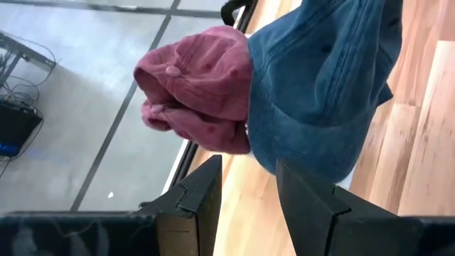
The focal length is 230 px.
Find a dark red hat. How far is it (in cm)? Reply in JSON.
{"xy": [195, 89], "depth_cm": 26.6}
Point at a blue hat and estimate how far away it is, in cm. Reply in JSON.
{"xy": [320, 84], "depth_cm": 22.8}
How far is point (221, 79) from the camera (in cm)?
27.1
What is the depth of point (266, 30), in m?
0.265
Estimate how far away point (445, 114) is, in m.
0.399
